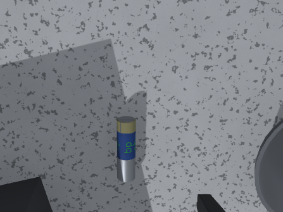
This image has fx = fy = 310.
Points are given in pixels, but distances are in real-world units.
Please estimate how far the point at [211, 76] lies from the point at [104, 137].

95 mm

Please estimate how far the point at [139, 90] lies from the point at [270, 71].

98 mm

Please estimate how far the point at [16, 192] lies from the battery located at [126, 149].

91 mm

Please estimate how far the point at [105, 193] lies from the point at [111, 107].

76 mm

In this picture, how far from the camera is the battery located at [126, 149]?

236 mm

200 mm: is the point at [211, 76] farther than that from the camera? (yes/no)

yes

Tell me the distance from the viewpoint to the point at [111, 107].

239 mm

